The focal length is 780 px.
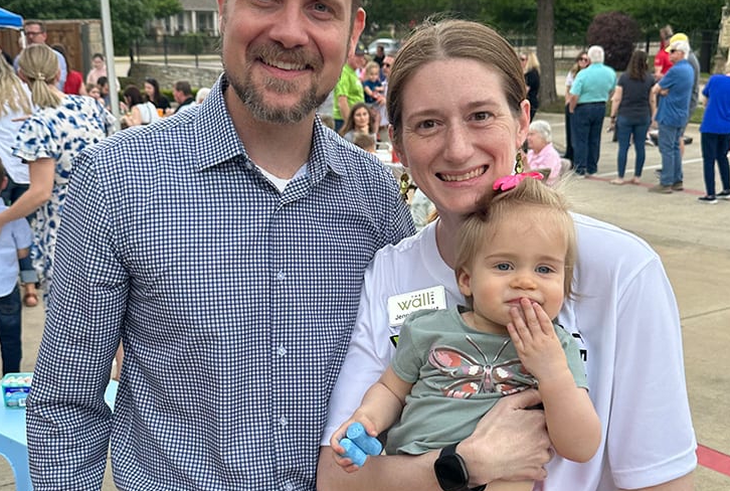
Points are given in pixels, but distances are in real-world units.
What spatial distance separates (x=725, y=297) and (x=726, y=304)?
20 centimetres

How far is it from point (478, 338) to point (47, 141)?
154 inches

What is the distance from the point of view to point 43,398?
1.64m

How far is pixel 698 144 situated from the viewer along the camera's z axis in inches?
613

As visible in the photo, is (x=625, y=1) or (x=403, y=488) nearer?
(x=403, y=488)

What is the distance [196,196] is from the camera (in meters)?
1.65

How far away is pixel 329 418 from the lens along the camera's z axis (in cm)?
168

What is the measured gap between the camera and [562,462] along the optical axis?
1584 mm

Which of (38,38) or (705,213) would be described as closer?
(705,213)

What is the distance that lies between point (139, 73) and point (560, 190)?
32368 millimetres

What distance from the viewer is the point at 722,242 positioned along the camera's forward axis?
27.9 feet

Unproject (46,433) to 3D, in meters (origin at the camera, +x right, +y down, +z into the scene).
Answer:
(-0.67, 0.39, 1.65)

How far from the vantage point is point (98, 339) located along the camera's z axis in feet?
5.36

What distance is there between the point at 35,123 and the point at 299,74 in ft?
11.7

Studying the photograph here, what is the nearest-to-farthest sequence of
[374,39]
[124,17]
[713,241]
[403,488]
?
1. [403,488]
2. [713,241]
3. [124,17]
4. [374,39]

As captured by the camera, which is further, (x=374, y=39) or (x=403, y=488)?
(x=374, y=39)

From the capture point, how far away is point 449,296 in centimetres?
173

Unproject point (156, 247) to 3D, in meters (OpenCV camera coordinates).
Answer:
(-0.43, 0.00, 1.61)

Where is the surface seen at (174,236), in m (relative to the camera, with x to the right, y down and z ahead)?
(-0.40, -0.02, 1.62)

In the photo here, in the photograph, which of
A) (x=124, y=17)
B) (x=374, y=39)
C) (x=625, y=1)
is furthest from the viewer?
(x=374, y=39)

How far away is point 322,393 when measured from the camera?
1726 mm

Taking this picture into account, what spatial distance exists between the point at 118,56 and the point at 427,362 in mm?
52936

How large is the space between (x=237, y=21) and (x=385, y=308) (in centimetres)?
70
